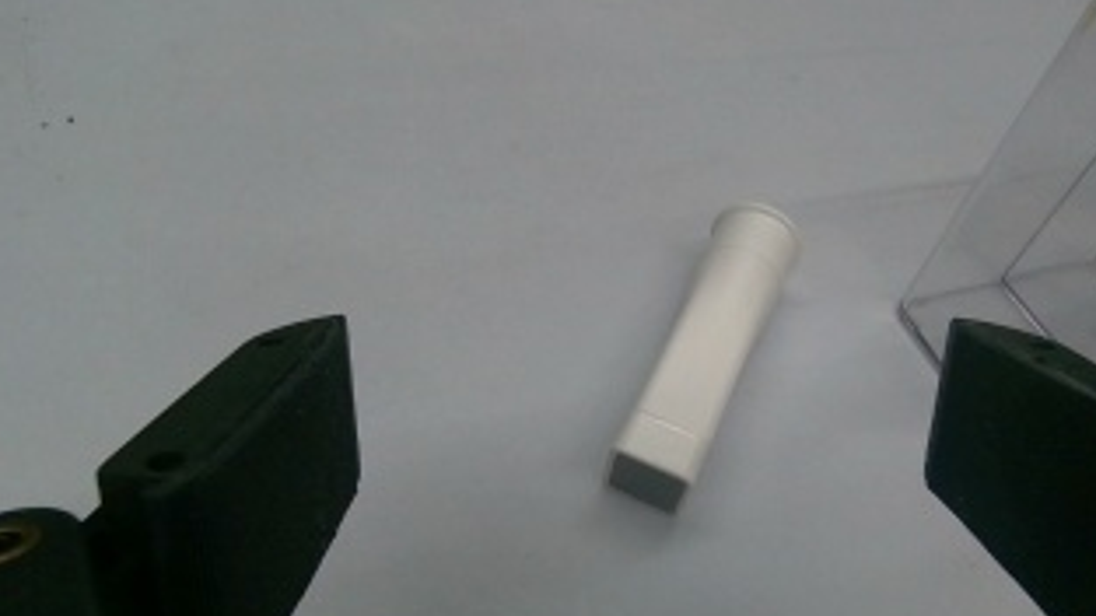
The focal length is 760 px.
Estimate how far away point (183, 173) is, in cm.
23.5
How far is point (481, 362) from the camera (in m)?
0.204
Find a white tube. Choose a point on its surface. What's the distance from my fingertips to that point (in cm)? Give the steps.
Where the fingertips would meet: pixel (660, 404), depth ≈ 11.4 cm
White tube: pixel (705, 351), depth ≈ 18.6 cm
Forward = object depth - fingertip depth = 18.6 - 11.4 = 7.2 cm
Right of the fingertips ≈ 1.7 cm
Down from the fingertips ≈ -0.8 cm
Distance = sqrt(forward^2 + right^2 + down^2) = sqrt(7.2^2 + 1.7^2 + (-0.8)^2) = 7.4 cm
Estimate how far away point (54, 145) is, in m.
0.236
